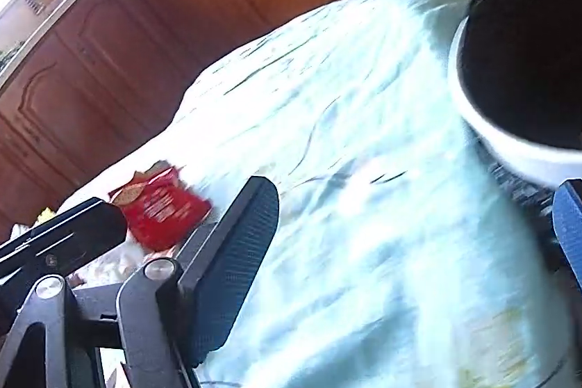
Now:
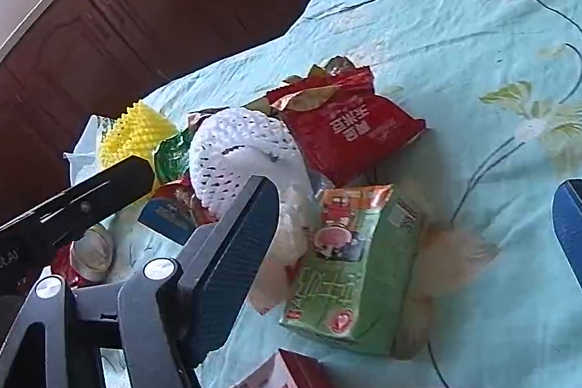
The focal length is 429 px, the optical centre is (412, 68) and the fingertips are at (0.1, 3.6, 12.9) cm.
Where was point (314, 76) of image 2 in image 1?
[136, 177]
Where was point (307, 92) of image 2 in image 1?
[126, 189]
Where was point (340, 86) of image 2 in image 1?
[148, 183]
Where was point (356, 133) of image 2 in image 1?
[164, 215]
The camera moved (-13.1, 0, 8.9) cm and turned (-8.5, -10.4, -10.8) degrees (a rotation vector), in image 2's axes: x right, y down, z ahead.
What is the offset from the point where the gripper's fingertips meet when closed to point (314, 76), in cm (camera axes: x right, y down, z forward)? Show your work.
Same point in image 1: (136, 177)
Lens distortion: too large to triangulate
Depth by eye ≈ 28.0 cm
Right of the camera = (x - centre x) × depth / focal length = (314 - 412) × 28.0 / 429 = -6.4 cm
Down from the camera = (y - centre y) × depth / focal length = (76 - 68) × 28.0 / 429 = 0.5 cm
Offset = (right, down, depth) - fingertips = (-6.4, 0.5, 28.0) - (0.1, 3.6, 12.9) = (-6.5, -3.1, 15.1) cm
Between the fingers? no
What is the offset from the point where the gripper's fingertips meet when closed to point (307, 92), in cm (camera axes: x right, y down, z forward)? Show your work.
Same point in image 1: (126, 189)
Lens distortion: too large to triangulate
Depth by eye ≈ 24.5 cm
Right of the camera = (x - centre x) × depth / focal length = (307 - 412) × 24.5 / 429 = -6.0 cm
Down from the camera = (y - centre y) × depth / focal length = (92 - 68) × 24.5 / 429 = 1.4 cm
Offset = (right, down, depth) - fingertips = (-6.0, 1.4, 24.5) - (0.1, 3.6, 12.9) = (-6.1, -2.2, 11.6) cm
Between the fingers? no
